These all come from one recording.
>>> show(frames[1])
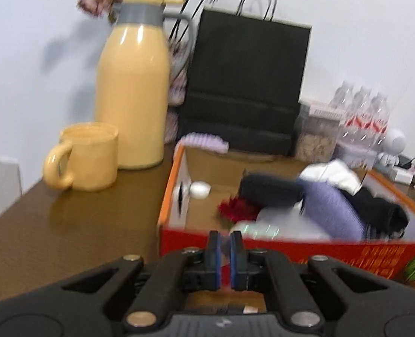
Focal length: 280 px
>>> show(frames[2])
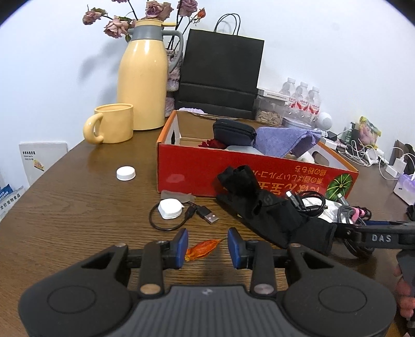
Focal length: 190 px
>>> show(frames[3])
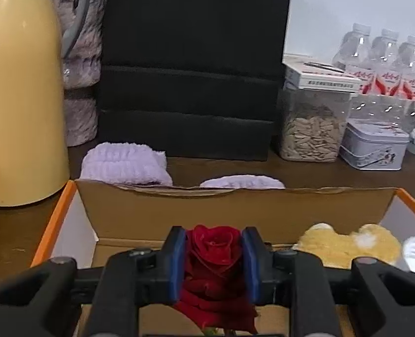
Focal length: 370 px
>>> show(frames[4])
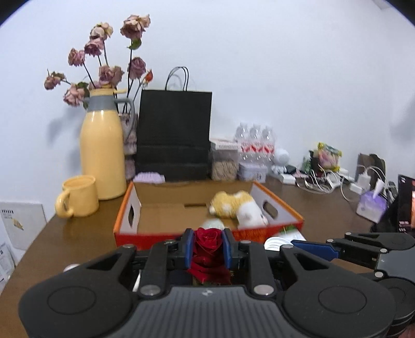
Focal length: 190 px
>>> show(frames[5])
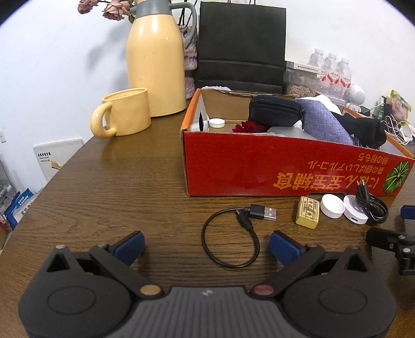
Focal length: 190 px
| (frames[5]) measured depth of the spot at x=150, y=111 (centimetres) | 39.9 |
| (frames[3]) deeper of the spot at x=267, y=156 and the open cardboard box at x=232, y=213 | spot at x=267, y=156 |
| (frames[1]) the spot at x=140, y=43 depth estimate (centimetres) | 42.7 |
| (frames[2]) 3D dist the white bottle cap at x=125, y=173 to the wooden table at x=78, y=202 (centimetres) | 8.6 |
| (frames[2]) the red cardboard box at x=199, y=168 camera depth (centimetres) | 23.6 |
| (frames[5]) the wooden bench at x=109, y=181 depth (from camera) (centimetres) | 22.4 |
